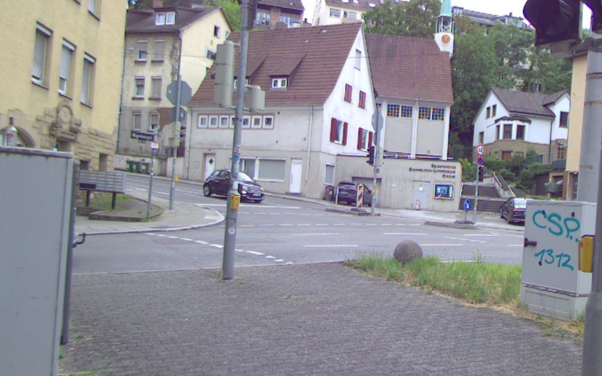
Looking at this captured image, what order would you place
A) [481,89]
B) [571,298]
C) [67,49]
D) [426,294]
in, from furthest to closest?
[481,89]
[67,49]
[426,294]
[571,298]

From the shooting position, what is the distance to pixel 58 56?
20.6 meters

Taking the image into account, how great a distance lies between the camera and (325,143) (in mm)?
40194

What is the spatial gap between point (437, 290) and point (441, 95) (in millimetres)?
50195

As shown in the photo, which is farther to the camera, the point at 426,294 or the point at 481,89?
the point at 481,89

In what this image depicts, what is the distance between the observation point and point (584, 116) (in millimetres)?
6866

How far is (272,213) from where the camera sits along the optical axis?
69.5 feet

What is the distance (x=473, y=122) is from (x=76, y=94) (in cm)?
5536

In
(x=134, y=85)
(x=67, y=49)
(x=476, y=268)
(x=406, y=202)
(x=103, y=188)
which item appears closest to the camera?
(x=476, y=268)

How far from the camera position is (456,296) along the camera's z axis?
7174mm

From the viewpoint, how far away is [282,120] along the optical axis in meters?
40.9

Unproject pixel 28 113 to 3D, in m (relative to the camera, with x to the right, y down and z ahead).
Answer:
(-8.14, -2.15, 18.39)

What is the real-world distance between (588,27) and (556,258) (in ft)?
13.0

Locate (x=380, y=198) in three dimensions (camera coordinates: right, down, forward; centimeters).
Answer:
(564, 70, 3996)

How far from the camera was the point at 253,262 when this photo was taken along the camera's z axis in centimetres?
934

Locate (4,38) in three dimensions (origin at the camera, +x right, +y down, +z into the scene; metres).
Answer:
(-8.09, -3.94, 16.93)

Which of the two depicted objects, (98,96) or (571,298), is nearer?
(571,298)

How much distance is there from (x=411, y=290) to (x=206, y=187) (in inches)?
931

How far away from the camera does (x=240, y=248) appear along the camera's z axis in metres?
11.2

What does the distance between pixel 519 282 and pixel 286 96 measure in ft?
115

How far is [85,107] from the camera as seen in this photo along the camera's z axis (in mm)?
22464

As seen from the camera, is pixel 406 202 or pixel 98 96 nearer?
pixel 98 96

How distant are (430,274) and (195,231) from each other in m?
7.45
